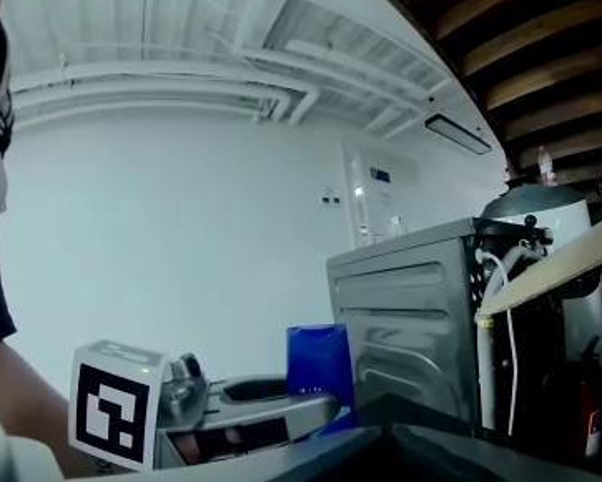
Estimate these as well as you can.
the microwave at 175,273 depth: not found
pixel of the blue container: 320,361
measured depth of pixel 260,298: 1.93m
